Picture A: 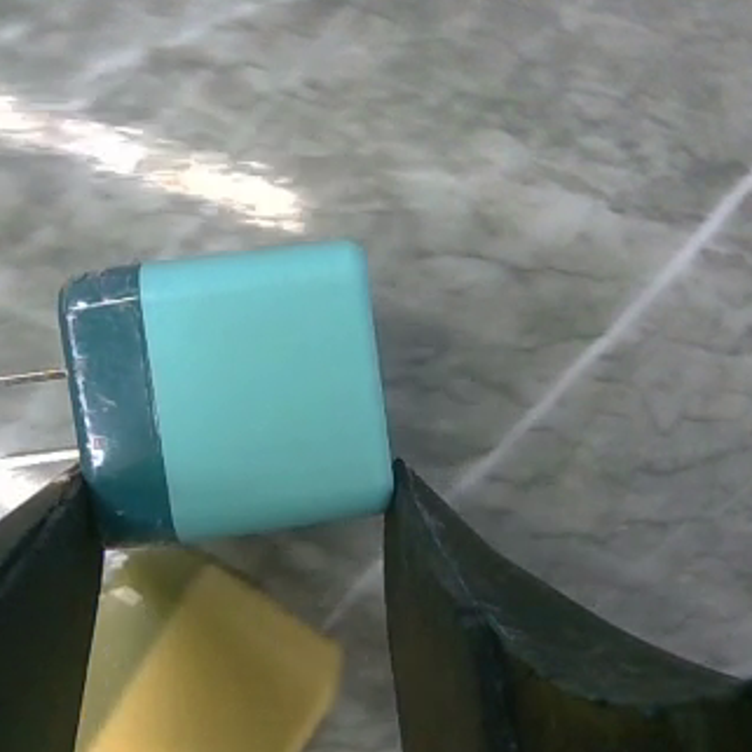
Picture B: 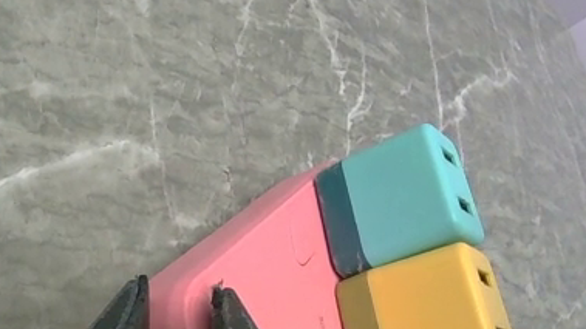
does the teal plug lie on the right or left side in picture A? left
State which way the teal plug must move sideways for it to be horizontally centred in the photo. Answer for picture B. left
